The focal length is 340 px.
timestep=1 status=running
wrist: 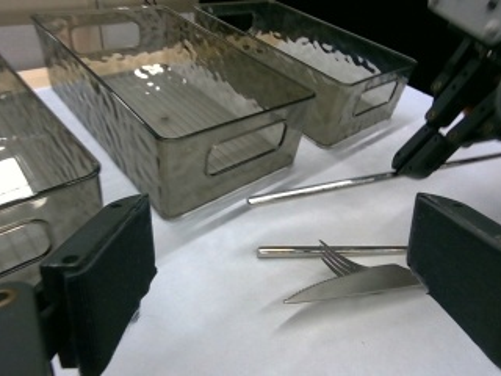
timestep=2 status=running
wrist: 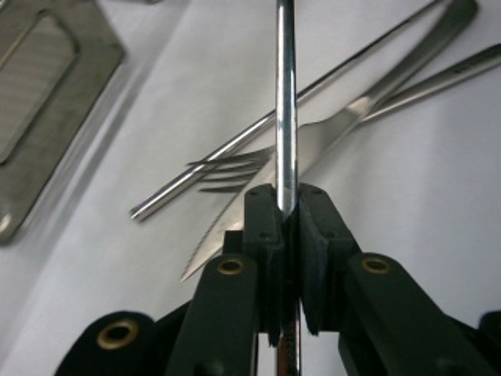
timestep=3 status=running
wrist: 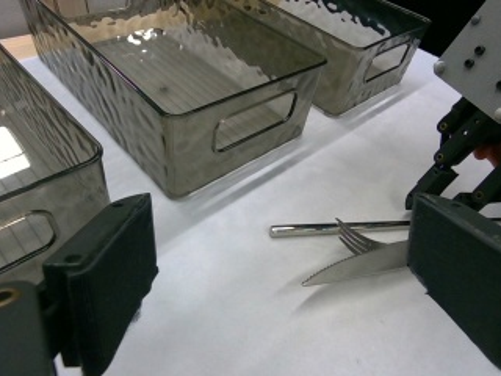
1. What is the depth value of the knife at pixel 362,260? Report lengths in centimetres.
21.8
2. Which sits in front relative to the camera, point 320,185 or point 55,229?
point 55,229
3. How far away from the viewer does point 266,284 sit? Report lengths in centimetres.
21.7
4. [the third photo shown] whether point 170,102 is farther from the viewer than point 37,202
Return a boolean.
true
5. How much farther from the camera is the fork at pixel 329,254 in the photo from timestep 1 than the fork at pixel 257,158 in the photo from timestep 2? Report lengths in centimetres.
7.3
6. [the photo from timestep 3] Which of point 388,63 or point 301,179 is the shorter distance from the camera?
point 301,179
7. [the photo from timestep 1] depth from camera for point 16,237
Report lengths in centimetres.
23.1
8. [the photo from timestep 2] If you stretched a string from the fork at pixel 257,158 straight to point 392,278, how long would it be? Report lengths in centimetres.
12.8
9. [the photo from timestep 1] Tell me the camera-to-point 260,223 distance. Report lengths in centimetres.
27.8
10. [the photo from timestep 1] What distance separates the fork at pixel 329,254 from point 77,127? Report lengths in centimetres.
27.0
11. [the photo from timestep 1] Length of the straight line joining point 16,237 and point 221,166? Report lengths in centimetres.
16.7
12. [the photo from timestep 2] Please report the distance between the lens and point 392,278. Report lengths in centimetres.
6.5
